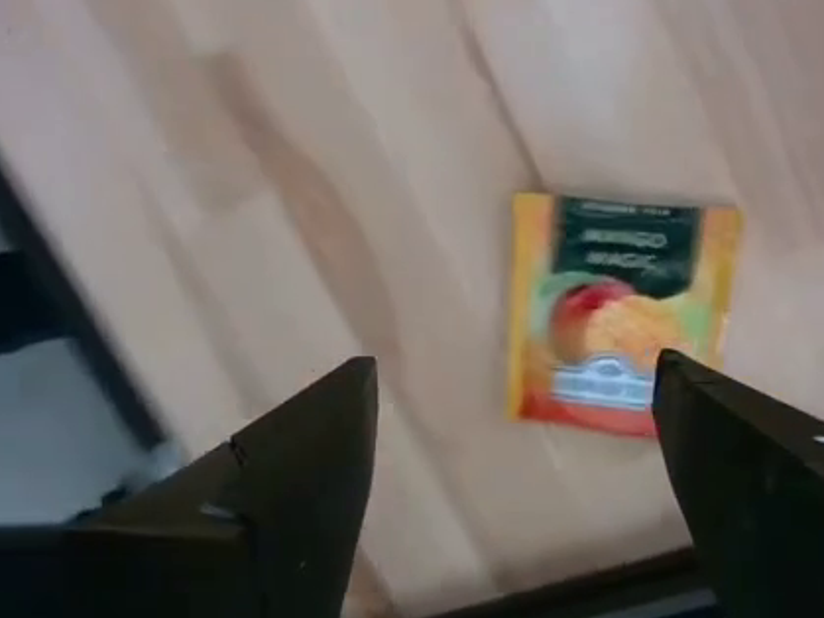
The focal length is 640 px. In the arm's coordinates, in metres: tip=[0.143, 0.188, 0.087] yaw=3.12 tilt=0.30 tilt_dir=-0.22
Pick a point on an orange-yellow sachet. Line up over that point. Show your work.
Orange-yellow sachet: pixel (624, 311)
Going straight down, the gripper lands at: (593, 252)
Offset right in the picture ~ 0.011 m
Offset up in the picture ~ -0.019 m
Picture right, in the arm's axes = (cos(yaw), sin(yaw)) = (cos(3.12), sin(3.12)) = (-1.000, 0.022)
Picture up, in the arm's axes = (-sin(yaw), cos(yaw)) = (-0.022, -1.000)
Move = offset right * picture right + offset up * picture up = 0.011 * (-1.000, 0.022) + (-0.019) * (-0.022, -1.000) = (-0.011, 0.019) m
New position = tip + move = (0.143, 0.188) + (-0.011, 0.019) = (0.132, 0.207) m
Distance to move = sqrt((-0.011)**2 + 0.019**2) = 0.022 m
Lined up before moving (within 0.02 m)? 0.022 >= 0.02, so no
